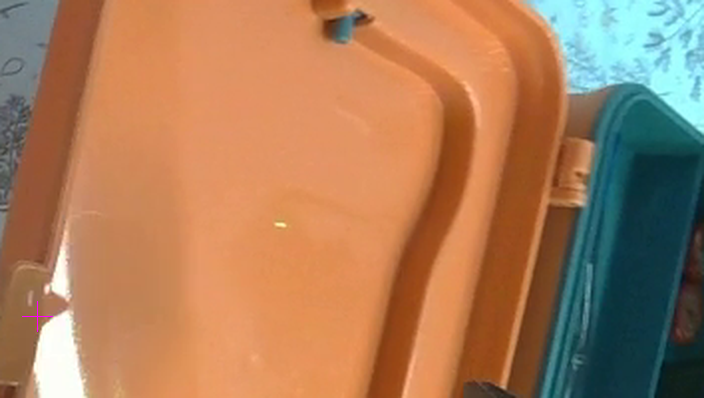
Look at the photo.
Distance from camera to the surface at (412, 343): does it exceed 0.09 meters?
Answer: yes
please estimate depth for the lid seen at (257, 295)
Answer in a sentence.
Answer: Its depth is about 0.186 meters.
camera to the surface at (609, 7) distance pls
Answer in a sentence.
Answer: It's 0.525 meters away.
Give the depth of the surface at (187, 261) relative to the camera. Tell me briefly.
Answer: 0.170 meters.
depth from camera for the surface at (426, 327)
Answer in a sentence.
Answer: The camera is 0.225 meters from the surface at (426, 327).
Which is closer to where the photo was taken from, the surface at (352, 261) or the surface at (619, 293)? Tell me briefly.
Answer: The surface at (352, 261), it seems.
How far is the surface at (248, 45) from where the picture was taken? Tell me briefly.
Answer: Looks like 0.178 meters.
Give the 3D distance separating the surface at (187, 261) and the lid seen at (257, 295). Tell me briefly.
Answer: Around 0.021 meters.
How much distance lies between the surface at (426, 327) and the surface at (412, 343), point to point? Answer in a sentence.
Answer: That's roughly 0.006 meters.
